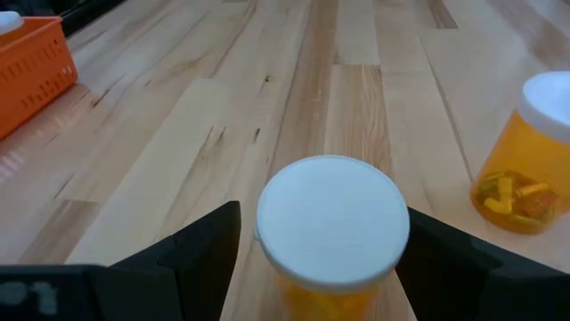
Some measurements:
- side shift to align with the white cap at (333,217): right by 0.3 centimetres
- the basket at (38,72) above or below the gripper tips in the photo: above
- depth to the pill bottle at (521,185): 12.9 centimetres
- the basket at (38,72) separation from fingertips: 28.3 centimetres
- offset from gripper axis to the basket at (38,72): left by 22.7 centimetres, then up by 4.6 centimetres
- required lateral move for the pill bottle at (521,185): right
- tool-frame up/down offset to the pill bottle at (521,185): up by 0.2 centimetres
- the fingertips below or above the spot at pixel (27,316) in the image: above
